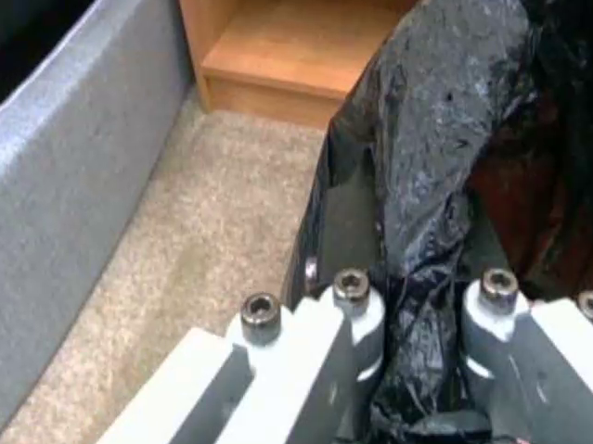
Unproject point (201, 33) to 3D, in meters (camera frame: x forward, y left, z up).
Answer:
(0.677, 0.137, 0.209)

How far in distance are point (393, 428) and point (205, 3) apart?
0.658m

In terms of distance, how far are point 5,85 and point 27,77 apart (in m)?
0.025

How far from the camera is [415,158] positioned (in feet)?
0.334

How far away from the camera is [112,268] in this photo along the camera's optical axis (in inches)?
23.15

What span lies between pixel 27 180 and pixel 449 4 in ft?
1.488

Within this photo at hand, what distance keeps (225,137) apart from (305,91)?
0.138 m

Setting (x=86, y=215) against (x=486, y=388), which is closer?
(x=486, y=388)

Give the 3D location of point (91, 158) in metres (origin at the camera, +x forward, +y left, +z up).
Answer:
(0.535, 0.227, 0.055)

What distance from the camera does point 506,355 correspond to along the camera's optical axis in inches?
3.35

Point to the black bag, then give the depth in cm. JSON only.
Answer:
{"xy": [504, 79], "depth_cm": 10.4}

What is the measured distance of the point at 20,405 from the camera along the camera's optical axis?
1.649ft

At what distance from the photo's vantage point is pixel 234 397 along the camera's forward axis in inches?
3.36

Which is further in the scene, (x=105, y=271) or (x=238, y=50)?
(x=238, y=50)

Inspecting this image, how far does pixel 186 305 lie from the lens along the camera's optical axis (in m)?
0.550

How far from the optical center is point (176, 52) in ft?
2.247

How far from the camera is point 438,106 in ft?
0.341

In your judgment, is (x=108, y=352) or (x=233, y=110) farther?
(x=233, y=110)
